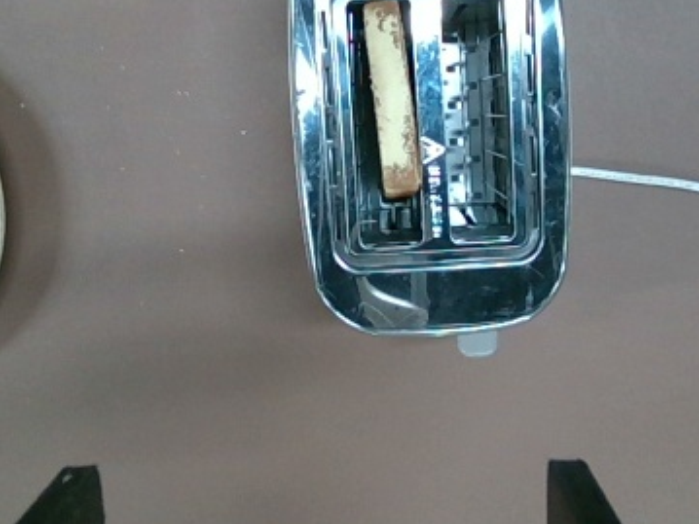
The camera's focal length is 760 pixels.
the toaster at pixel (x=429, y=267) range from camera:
431mm.
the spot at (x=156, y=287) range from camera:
631mm.
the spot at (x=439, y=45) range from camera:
410mm.
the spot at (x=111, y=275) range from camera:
632mm.
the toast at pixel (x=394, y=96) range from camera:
409mm.
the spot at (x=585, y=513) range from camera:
128mm.
